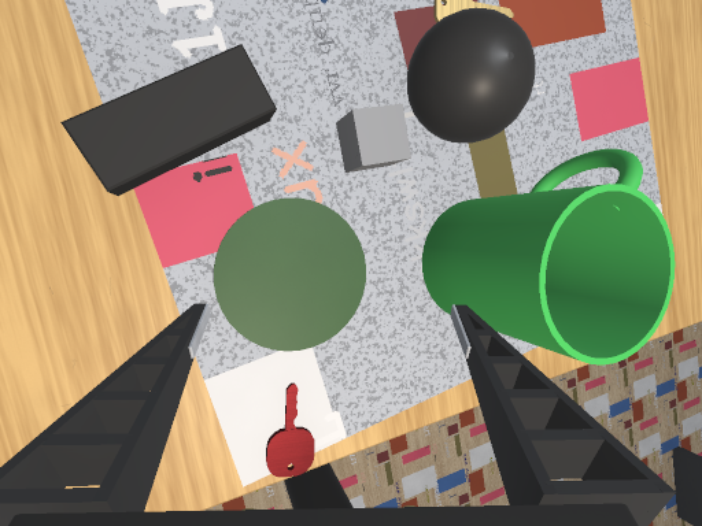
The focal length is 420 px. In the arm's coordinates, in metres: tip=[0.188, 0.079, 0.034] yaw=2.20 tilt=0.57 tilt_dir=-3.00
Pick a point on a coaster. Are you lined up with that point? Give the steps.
Coaster: pixel (289, 274)
Where the gripper would land: (296, 287)
Error right in the picture ≈ -0.004 m
Error up in the picture ≈ 0.007 m
Picture right, in the arm's axes = (cos(yaw), sin(yaw)) = (cos(2.20), sin(2.20)) = (-0.589, 0.808)
Picture up, in the arm's axes = (-sin(yaw), cos(yaw)) = (-0.808, -0.589)
Move = error right × picture right + error up × picture up = -0.004 × (-0.589, 0.808) + 0.007 × (-0.808, -0.589) = (-0.003, -0.007) m
New position = tip + move = (0.188, 0.079) + (-0.003, -0.007) = (0.185, 0.072) m
Length of the move = √((-0.003)² + (-0.007)²) = 0.008 m
Lined up (within 0.02 m)? 0.008 < 0.02, so yes
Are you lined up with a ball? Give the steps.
Ball: pixel (470, 76)
Where the gripper would land: (296, 287)
Error right in the picture ≈ 0.072 m
Error up in the picture ≈ 0.105 m
Picture right, in the arm's axes = (cos(yaw), sin(yaw)) = (cos(2.20), sin(2.20)) = (-0.589, 0.808)
Picture up, in the arm's axes = (-sin(yaw), cos(yaw)) = (-0.808, -0.589)
Move = error right × picture right + error up × picture up = 0.072 × (-0.589, 0.808) + 0.105 × (-0.808, -0.589) = (-0.127, -0.004) m
New position = tip + move = (0.188, 0.079) + (-0.127, -0.004) = (0.061, 0.075) m
Length of the move = √((-0.127)² + (-0.004)²) = 0.127 m
Lined up (within 0.02 m)? 0.127 ≥ 0.02, so no
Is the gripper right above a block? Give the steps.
Block: pixel (172, 121)
Where the gripper would land: (296, 287)
Error right in the picture ≈ -0.061 m
Error up in the picture ≈ 0.079 m
Picture right, in the arm's axes = (cos(yaw), sin(yaw)) = (cos(2.20), sin(2.20)) = (-0.589, 0.808)
Picture up, in the arm's axes = (-sin(yaw), cos(yaw)) = (-0.808, -0.589)
Move = error right × picture right + error up × picture up = -0.061 × (-0.589, 0.808) + 0.079 × (-0.808, -0.589) = (-0.028, -0.096) m
New position = tip + move = (0.188, 0.079) + (-0.028, -0.096) = (0.160, -0.017) m
Length of the move = √((-0.028)² + (-0.096)²) = 0.100 m
Lined up (within 0.02 m)? 0.100 ≥ 0.02, so no
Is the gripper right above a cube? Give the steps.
Cube: pixel (373, 137)
Where the gripper would land: (296, 287)
Error right in the picture ≈ 0.035 m
Error up in the picture ≈ 0.079 m
Picture right, in the arm's axes = (cos(yaw), sin(yaw)) = (cos(2.20), sin(2.20)) = (-0.589, 0.808)
Picture up, in the arm's axes = (-sin(yaw), cos(yaw)) = (-0.808, -0.589)
Move = error right × picture right + error up × picture up = 0.035 × (-0.589, 0.808) + 0.079 × (-0.808, -0.589) = (-0.084, -0.018) m
New position = tip + move = (0.188, 0.079) + (-0.084, -0.018) = (0.104, 0.061) m
Length of the move = √((-0.084)² + (-0.018)²) = 0.086 m
Lined up (within 0.02 m)? 0.086 ≥ 0.02, so no
